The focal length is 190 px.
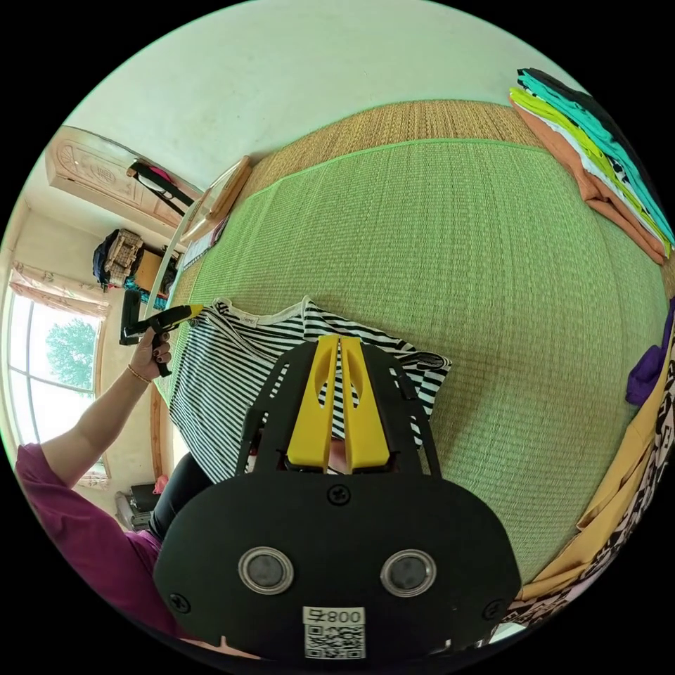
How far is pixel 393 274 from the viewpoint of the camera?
24.5 cm

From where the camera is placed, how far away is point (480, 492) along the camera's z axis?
0.144 meters

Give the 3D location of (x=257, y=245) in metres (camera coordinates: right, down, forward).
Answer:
(-0.202, -0.240, 0.423)

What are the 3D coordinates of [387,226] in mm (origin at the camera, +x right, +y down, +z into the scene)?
(73, -176, 261)

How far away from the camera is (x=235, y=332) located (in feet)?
1.245

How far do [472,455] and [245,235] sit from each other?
667mm

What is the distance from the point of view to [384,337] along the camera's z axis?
22.8 centimetres

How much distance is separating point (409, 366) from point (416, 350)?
0.023 metres

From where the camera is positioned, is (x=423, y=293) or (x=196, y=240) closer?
(x=423, y=293)

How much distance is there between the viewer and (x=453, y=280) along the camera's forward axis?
0.674ft

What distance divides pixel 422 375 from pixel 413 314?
7.4 cm

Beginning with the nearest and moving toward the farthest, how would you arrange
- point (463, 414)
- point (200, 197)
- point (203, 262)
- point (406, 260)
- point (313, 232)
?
1. point (463, 414)
2. point (406, 260)
3. point (313, 232)
4. point (203, 262)
5. point (200, 197)

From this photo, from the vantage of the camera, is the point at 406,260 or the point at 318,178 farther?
the point at 318,178

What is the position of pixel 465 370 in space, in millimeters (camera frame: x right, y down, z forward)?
(135, 28, 184)

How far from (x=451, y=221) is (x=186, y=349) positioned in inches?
28.18

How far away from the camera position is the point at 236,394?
0.346 meters

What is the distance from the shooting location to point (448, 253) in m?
0.212

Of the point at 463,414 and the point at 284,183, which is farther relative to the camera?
the point at 284,183

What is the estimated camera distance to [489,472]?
0.478 ft

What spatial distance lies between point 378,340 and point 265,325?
0.700 ft

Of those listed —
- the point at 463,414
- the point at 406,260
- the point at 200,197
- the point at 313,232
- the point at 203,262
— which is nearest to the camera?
the point at 463,414

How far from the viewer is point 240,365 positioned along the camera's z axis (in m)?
0.354
